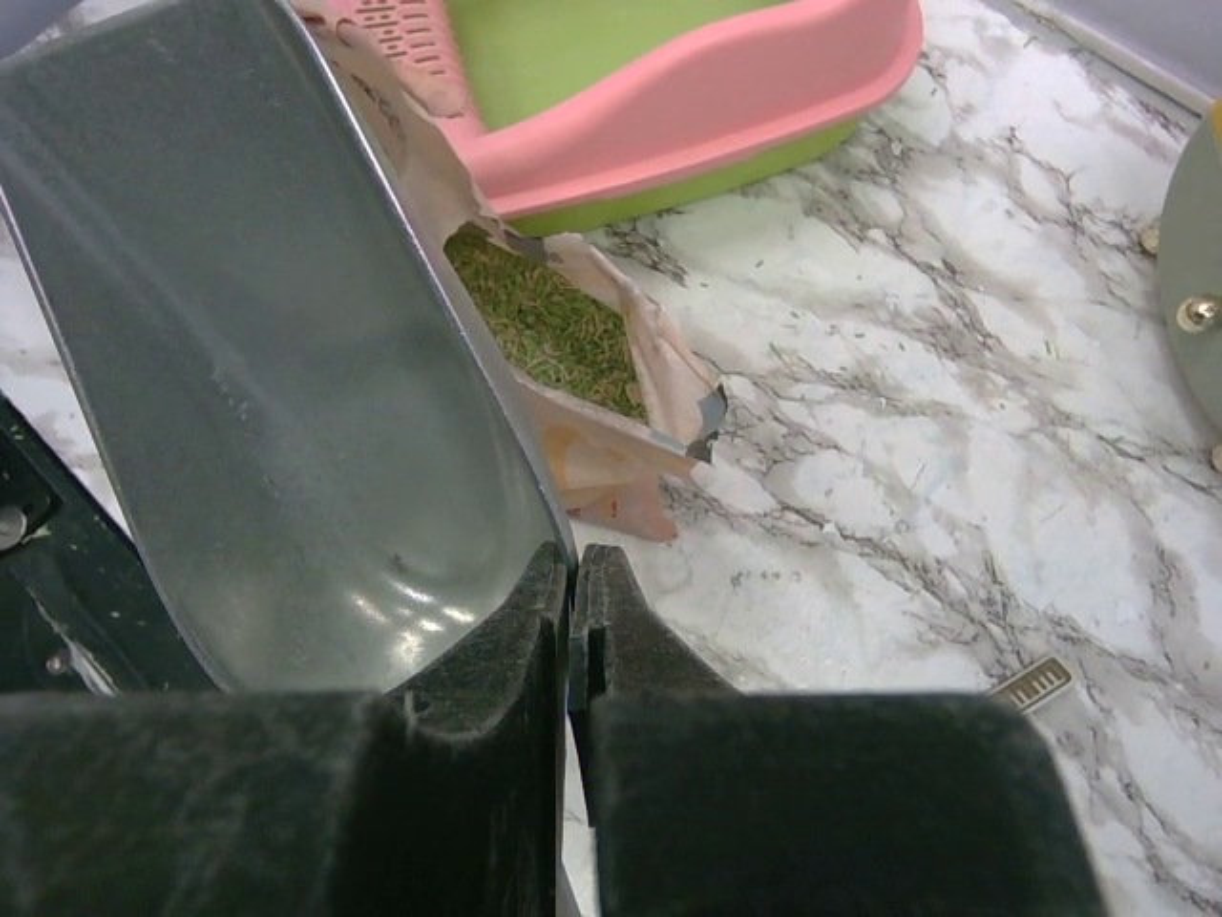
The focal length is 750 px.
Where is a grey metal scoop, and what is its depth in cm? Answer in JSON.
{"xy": [325, 459], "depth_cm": 15.5}
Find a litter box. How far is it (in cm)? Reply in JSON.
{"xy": [613, 109], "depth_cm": 41.0}
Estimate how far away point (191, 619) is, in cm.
14.6
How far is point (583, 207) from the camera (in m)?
0.480
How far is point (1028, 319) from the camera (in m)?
0.493
